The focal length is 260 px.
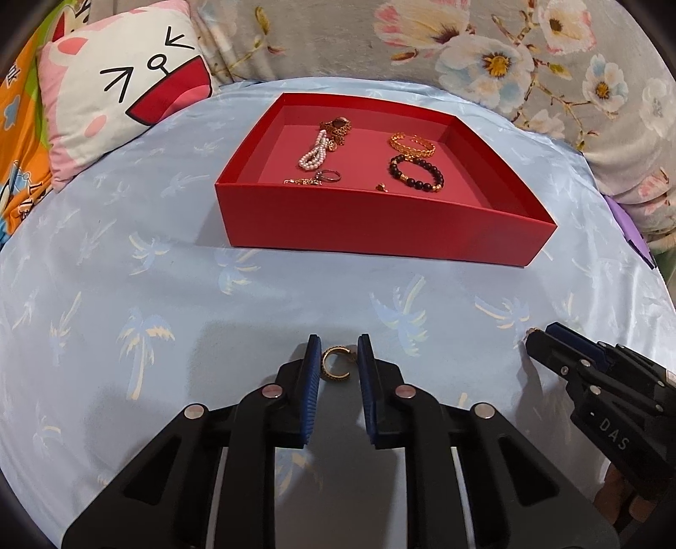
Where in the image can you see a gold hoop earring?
(335, 368)

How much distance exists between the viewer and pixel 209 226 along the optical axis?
0.580 feet

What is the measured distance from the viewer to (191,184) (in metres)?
0.21

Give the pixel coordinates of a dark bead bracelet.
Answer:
(416,172)

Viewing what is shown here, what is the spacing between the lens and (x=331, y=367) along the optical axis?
124 mm

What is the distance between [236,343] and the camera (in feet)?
0.41

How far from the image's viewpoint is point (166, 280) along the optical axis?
0.14m

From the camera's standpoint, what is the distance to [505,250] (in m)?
0.17

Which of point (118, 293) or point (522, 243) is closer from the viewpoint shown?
point (118, 293)

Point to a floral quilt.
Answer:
(422,38)

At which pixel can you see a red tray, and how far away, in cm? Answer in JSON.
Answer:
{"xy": [380, 228], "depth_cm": 15.4}

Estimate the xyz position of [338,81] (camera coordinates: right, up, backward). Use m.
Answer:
(0.000, 0.368, -0.399)

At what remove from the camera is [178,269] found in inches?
5.89

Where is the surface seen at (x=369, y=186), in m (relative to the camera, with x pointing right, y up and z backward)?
(0.028, 0.080, -0.226)

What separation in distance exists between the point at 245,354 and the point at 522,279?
211 millimetres

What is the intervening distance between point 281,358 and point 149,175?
0.26m

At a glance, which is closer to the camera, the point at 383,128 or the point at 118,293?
the point at 118,293

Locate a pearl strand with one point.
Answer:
(314, 152)

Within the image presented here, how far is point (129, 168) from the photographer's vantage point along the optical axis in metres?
0.23

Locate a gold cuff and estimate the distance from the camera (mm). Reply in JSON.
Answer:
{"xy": [412, 143], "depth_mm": 305}

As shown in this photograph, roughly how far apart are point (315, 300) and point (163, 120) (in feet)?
1.43

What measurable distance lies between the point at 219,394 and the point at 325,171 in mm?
205

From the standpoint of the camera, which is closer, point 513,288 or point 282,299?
point 282,299
